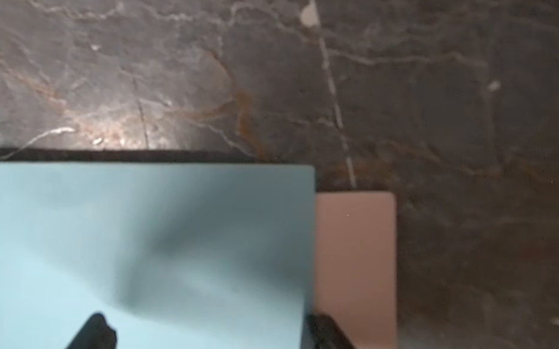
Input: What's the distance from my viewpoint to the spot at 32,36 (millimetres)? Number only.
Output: 77
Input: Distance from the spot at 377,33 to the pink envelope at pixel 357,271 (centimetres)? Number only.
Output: 5
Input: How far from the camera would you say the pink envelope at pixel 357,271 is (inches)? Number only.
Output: 4
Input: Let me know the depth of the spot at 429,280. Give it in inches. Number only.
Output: 4
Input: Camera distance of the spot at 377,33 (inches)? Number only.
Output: 3
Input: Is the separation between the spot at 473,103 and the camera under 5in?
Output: yep
